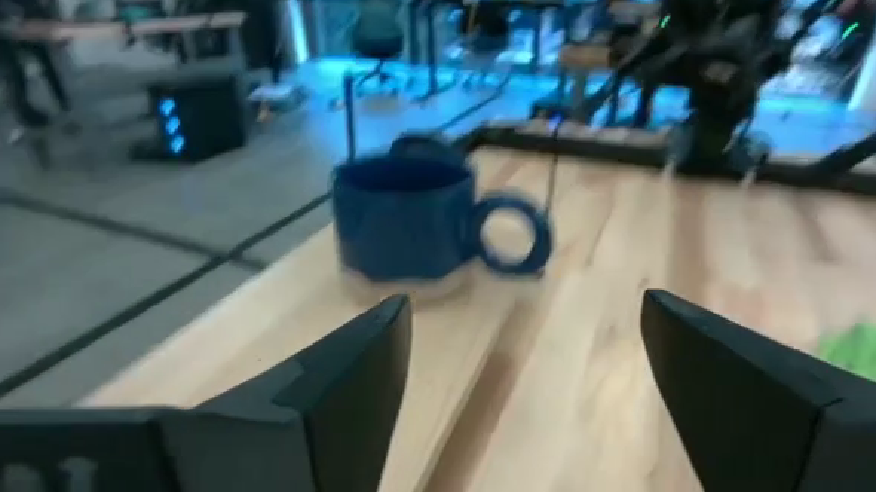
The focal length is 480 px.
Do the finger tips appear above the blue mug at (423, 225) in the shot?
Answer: no
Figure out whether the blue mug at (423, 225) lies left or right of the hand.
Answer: left
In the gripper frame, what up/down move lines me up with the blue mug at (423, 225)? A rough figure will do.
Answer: down: 5 centimetres
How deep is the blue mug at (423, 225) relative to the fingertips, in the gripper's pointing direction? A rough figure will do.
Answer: 21 centimetres
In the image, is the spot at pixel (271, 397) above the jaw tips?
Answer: no
